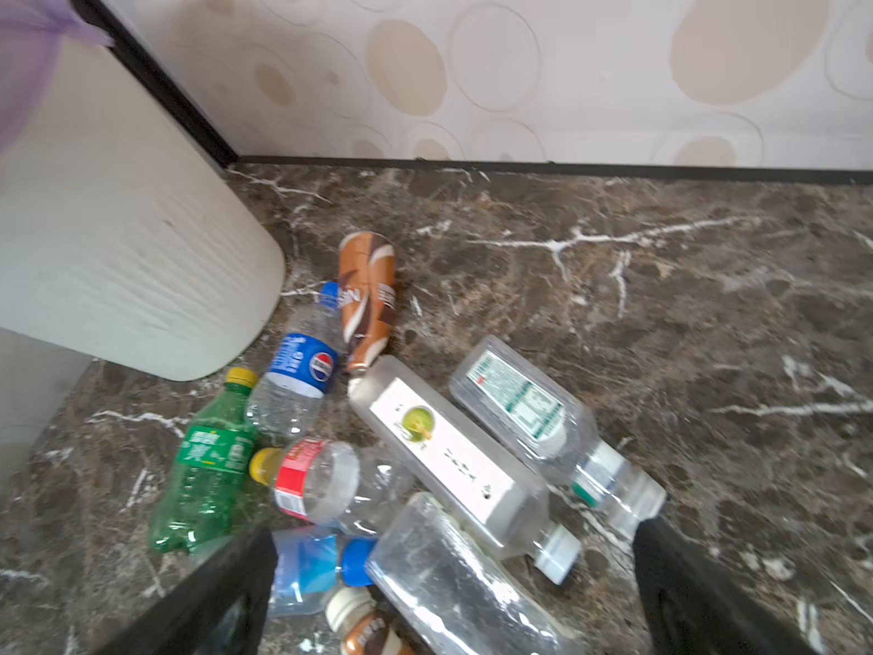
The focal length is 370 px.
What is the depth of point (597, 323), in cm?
34.3
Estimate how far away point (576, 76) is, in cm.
38.3
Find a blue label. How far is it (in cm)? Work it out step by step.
Pixel: (304, 363)
Endpoints: (277, 353), (333, 377)
Size in pixels = √((333 − 277)² + (377 − 353)²) = 61 px
Actual size ≈ 5.6 cm
Distance = focal length × actual size / size in pixels = 370 × 5.6 / 61 = 34.0 cm
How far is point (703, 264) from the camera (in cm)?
33.8
